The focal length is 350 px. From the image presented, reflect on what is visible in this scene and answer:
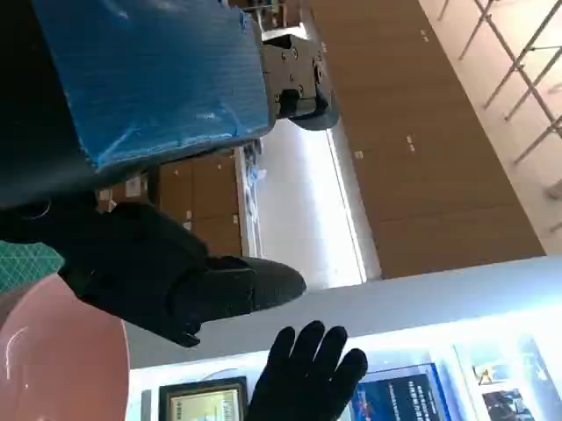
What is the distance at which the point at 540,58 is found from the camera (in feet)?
8.00

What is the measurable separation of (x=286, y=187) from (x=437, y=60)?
4.358 ft

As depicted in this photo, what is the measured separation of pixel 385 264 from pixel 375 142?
737mm

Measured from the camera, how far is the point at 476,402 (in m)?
1.05

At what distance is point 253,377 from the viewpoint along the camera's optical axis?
1.15 metres

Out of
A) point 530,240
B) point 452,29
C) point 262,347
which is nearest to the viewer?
point 262,347

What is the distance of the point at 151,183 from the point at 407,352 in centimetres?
161.3

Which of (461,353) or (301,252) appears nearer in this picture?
(461,353)

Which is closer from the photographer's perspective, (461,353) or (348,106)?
(461,353)

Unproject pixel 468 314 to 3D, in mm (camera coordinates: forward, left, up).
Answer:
(973, -537, -290)

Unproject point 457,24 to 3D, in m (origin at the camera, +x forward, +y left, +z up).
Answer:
(2.793, -1.459, 1.540)

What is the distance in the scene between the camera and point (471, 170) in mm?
1913

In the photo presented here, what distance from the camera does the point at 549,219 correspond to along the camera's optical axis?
203.0 cm

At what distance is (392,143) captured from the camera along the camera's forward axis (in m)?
2.01

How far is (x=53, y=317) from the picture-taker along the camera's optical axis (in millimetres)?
305

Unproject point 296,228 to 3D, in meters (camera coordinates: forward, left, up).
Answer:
(2.070, -0.099, -0.095)

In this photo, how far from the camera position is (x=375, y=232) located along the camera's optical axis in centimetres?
179.2

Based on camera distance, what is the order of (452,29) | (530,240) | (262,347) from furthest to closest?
(452,29)
(530,240)
(262,347)

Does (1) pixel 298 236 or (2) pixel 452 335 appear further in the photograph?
(1) pixel 298 236

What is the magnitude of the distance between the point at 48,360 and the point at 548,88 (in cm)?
308.1

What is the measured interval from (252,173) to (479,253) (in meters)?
1.38

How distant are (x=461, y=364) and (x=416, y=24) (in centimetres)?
230.5

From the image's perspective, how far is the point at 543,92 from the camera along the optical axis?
236.5 centimetres
